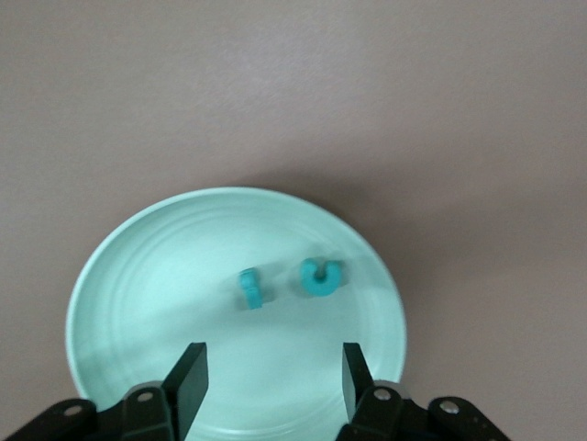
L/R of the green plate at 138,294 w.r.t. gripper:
left
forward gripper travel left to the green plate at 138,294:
6 centimetres
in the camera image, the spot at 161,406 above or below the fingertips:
below
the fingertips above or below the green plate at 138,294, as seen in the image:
below
